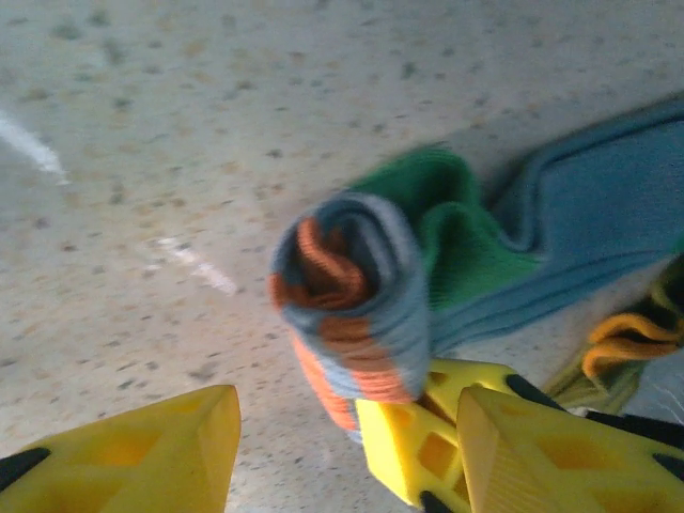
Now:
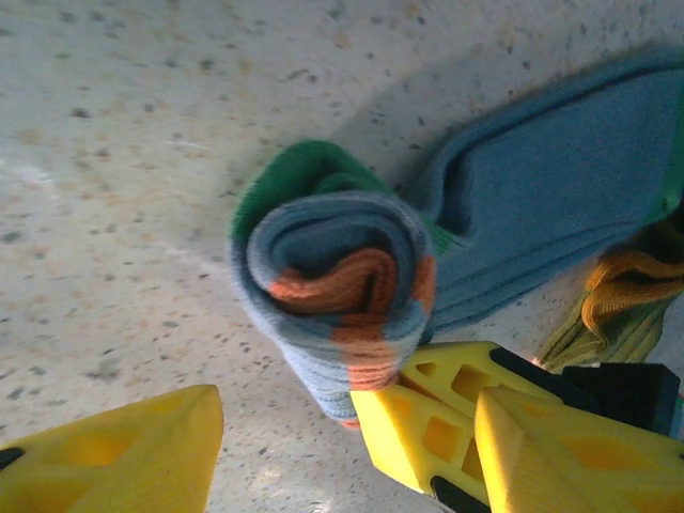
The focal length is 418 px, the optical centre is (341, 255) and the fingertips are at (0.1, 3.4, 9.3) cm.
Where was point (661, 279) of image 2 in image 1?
[654, 340]
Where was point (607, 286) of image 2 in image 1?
[609, 341]
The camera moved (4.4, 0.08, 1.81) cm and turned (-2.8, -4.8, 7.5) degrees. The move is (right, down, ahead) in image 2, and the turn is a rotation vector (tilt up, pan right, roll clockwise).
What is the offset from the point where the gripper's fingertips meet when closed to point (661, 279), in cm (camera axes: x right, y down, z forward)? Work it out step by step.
Match in image 1: (654, 340)
Lens distortion: small
With the camera's turn undone = (654, 340) rotated by (2.8, 4.8, -7.5) degrees = (718, 278)
Shift in x = 718 − 661 = 57 px
Pixels from centre = 718 − 341 = 377 px
Depth = (focal length × move right − pixels from centre × move ahead) ÷ shift = (418 × 4.4 − 377 × 1.81) ÷ 57 = (1839.2 − 682.37) ÷ 57 = 1156.83 ÷ 57 = 20.3 cm
Right of the camera ≈ 15.7 cm
Down from the camera ≈ 1.2 cm
Offset = (right, down, depth) − fingertips = (15.7, 1.2, 20.3) − (0.1, 3.4, 9.3) = (15.6, -2.2, 11.0) cm
Between the fingers? no
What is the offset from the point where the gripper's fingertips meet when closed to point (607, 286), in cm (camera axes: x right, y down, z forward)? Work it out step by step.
Match in image 1: (609, 341)
Lens distortion: small
With the camera's turn undone = (609, 341) rotated by (2.8, 4.8, -7.5) degrees = (667, 285)
Shift in x = 667 − 607 = 60 px
Pixels from centre = 667 − 341 = 326 px
Depth = (focal length × move right − pixels from centre × move ahead) ÷ shift = (418 × 4.4 − 326 × 1.81) ÷ 60 = (1839.2 − 590.06) ÷ 60 = 1249.14 ÷ 60 = 20.8 cm
Right of the camera ≈ 13.4 cm
Down from the camera ≈ 1.6 cm
Offset = (right, down, depth) − fingertips = (13.4, 1.6, 20.8) − (0.1, 3.4, 9.3) = (13.3, -1.8, 11.5) cm
Between the fingers? no
